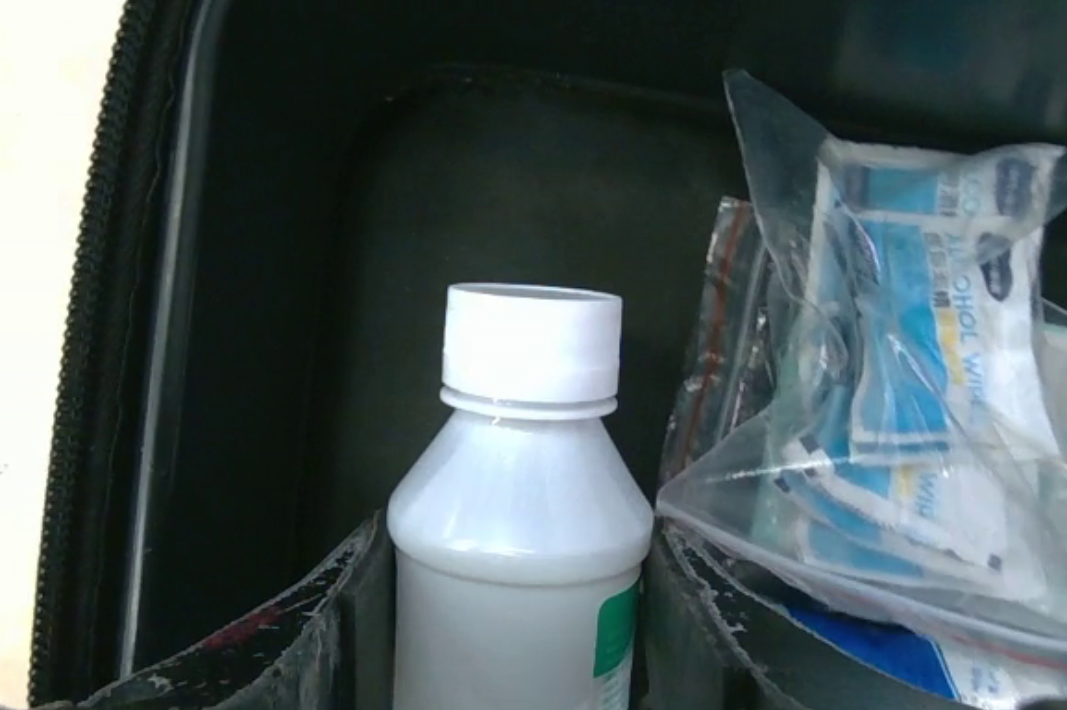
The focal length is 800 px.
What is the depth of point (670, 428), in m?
0.18
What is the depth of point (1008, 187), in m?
0.17
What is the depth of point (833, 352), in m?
0.16
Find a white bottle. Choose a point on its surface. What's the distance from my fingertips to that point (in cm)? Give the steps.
Where the fingertips would meet: pixel (524, 543), depth ≈ 14.9 cm
White bottle: pixel (520, 520), depth ≈ 11.9 cm
Ahead = object depth - fingertip depth = 11.9 - 14.9 = -3.0 cm
Right of the fingertips ≈ 0.0 cm
Down from the fingertips ≈ -0.7 cm
Straight-line distance = √(ahead² + right² + down²) = √((-3.0)² + 0.0² + (-0.7)²) = 3.1 cm
